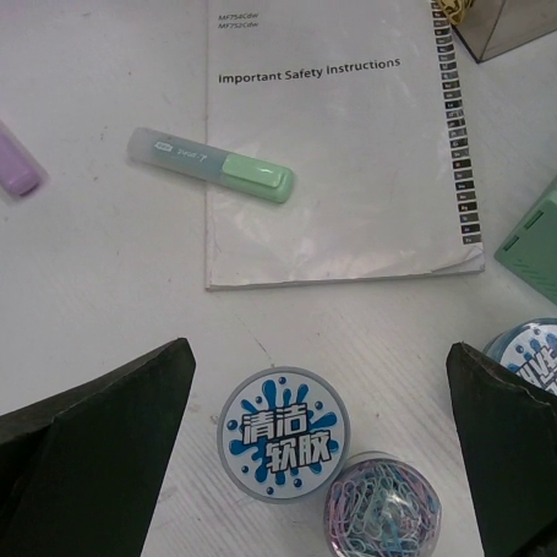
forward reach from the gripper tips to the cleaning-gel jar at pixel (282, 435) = 1.3 cm
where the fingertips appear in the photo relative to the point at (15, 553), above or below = above
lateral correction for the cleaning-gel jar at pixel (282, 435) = left 2.1 cm
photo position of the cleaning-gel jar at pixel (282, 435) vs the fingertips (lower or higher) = lower
